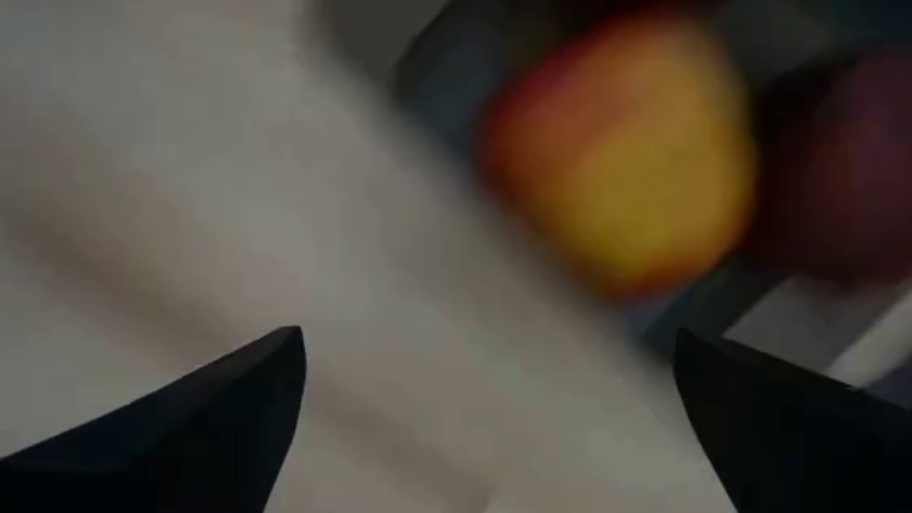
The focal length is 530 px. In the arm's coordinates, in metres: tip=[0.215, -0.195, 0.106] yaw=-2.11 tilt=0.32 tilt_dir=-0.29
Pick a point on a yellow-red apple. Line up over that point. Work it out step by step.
Yellow-red apple: pixel (627, 148)
Spot straight below the gripper: (494, 287)
Error right in the image ~ 0.037 m
Error up in the image ~ 0.048 m
Image right, in the arm's axes = (cos(yaw), sin(yaw)) = (cos(-2.11), sin(-2.11)) = (-0.513, -0.858)
Image up, in the arm's axes = (-sin(yaw), cos(yaw)) = (0.858, -0.513)
Move = error right * image right + error up * image up = 0.037 * (-0.513, -0.858) + 0.048 * (0.858, -0.513) = (0.022, -0.056) m
Target = tip + move = (0.215, -0.195) + (0.022, -0.056) = (0.237, -0.251) m
Distance to move = sqrt(0.022**2 + (-0.056)**2) = 0.060 m
Lined up before moving (within 0.02 m)? 0.060 >= 0.02, so no
